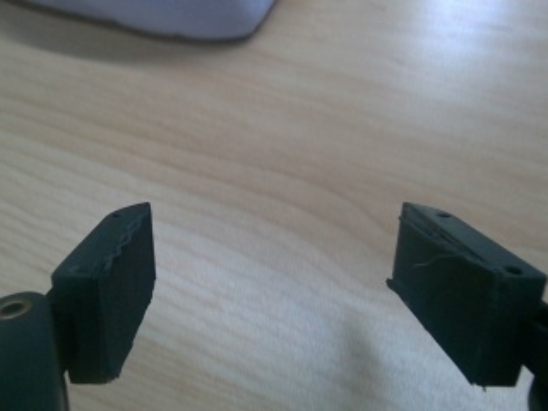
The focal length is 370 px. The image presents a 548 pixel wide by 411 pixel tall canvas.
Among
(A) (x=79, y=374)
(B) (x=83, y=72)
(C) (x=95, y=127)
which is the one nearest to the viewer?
(A) (x=79, y=374)

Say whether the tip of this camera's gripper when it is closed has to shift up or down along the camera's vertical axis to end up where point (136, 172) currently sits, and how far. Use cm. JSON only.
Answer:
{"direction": "up", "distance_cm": 2.2}

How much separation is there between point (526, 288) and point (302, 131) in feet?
0.416

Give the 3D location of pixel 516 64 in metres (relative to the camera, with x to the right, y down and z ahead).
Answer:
(0.129, -0.076, 0.209)

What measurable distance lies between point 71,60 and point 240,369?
0.200 metres

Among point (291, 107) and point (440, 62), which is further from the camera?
point (440, 62)

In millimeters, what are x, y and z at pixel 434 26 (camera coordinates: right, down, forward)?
(95, -107, 229)

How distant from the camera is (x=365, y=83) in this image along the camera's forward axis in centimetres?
20.0

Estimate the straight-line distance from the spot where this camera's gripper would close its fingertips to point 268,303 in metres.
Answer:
0.035

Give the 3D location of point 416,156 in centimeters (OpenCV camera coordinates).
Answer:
(6.4, -2.2, 17.2)

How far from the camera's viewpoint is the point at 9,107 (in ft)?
0.621

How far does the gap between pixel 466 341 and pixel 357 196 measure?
90 mm

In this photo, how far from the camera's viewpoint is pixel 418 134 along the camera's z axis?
18.0 centimetres

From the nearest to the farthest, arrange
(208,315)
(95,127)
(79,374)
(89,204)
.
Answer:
1. (79,374)
2. (208,315)
3. (89,204)
4. (95,127)

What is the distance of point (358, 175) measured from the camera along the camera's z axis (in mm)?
166

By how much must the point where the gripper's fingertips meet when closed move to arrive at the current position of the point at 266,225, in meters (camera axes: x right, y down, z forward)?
(-0.003, 0.002, 0.038)

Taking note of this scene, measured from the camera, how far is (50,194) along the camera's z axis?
15.8 cm

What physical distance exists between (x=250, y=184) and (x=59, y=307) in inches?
4.18

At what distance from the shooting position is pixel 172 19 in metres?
0.198

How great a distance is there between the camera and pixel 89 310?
64mm

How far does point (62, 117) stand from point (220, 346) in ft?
0.475

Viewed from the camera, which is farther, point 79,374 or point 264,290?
point 264,290

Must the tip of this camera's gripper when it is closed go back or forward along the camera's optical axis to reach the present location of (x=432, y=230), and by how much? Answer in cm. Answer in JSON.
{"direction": "back", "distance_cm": 2.6}

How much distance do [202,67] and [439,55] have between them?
5.18 inches

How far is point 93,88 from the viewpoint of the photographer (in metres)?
0.198

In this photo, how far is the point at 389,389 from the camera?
11.9cm

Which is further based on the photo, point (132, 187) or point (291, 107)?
point (291, 107)
